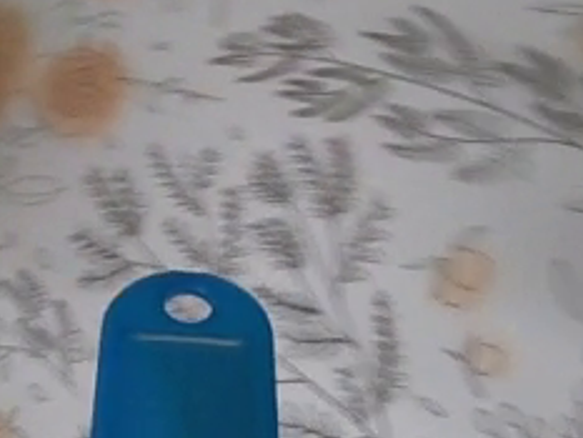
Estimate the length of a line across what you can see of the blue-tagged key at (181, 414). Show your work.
True size ≈ 2.0 cm
Endpoints: (93, 414), (276, 414)
Size in the image = 276 - 93 = 183 px
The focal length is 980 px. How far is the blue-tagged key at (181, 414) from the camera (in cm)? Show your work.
Depth = focal length * true size / size in the image = 980 * 2.0 / 183 = 10.7 cm
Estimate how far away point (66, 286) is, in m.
0.267
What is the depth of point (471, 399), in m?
0.213
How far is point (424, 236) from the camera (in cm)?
22.6
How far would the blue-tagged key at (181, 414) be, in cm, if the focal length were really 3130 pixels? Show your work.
Depth = focal length * true size / size in the image = 3130 * 2.0 / 183 = 34.2 cm
